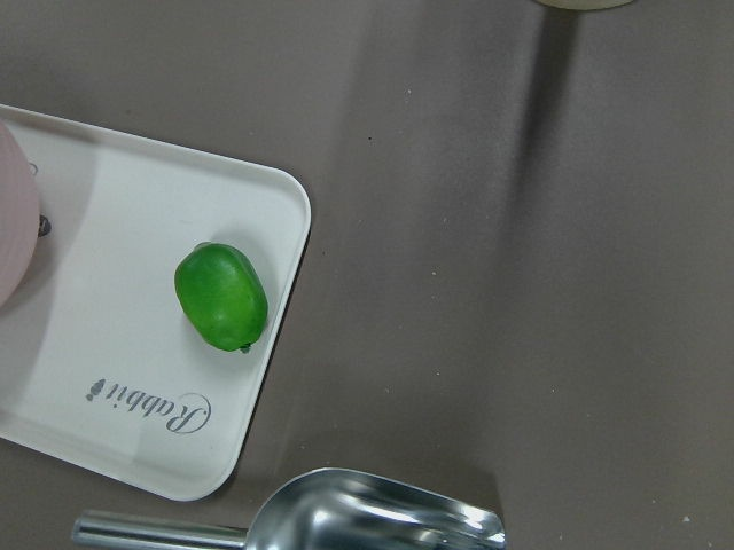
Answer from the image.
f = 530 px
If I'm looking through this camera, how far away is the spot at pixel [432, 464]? 324 mm.
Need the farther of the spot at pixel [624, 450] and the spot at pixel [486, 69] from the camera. The spot at pixel [486, 69].
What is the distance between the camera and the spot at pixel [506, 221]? 346 mm.
